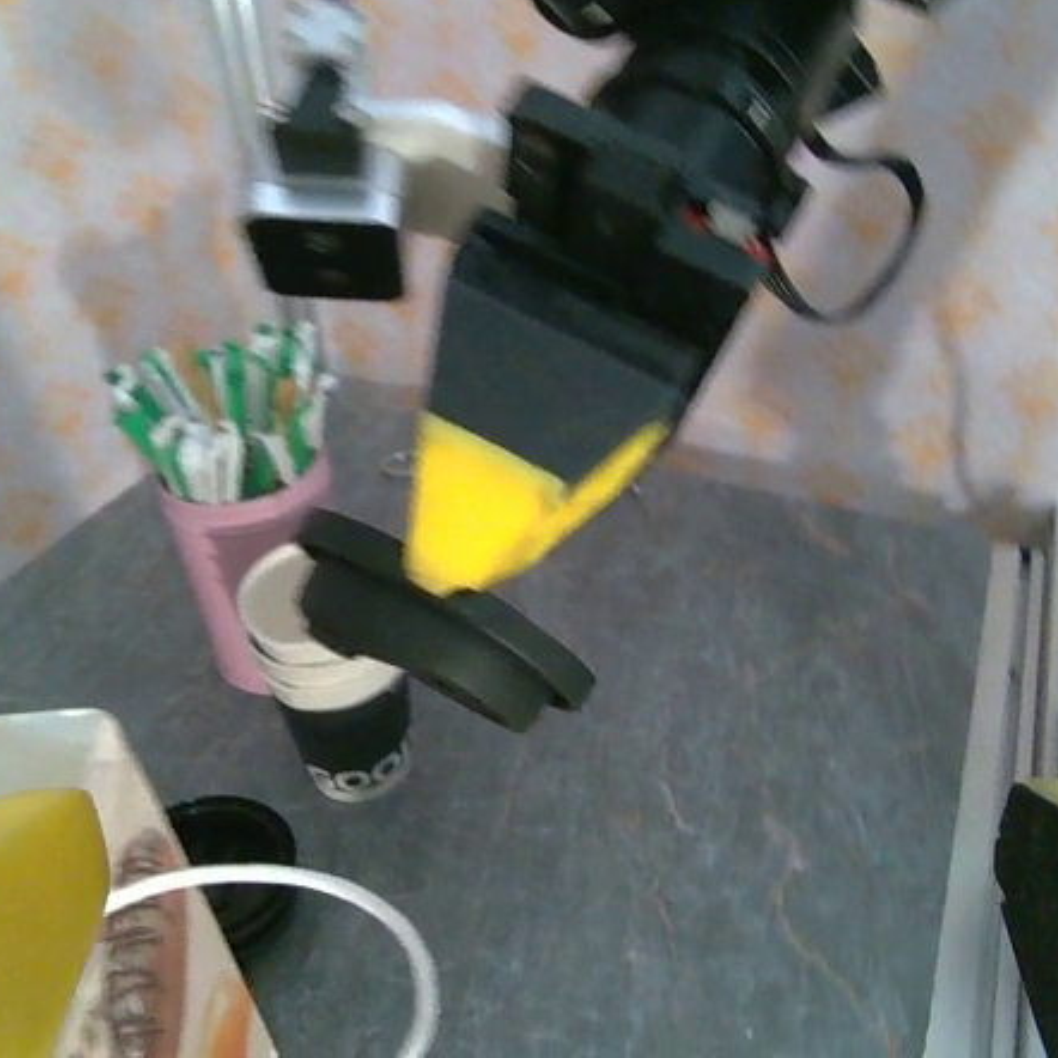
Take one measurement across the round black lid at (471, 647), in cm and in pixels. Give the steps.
Actual size ≈ 7.6 cm
Opposite edges: (311, 567), (582, 703)
Apparent size = √((582 - 311)² + (703 - 567)²) = 303 px
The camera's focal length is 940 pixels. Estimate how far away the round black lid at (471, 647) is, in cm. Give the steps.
Depth = focal length × actual size / apparent size = 940 × 7.6 / 303 = 23.6 cm
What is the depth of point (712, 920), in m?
0.485
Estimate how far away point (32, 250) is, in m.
0.716
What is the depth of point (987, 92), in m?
0.632
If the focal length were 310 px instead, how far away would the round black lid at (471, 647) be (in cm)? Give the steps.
Depth = focal length × actual size / apparent size = 310 × 7.6 / 303 = 7.8 cm
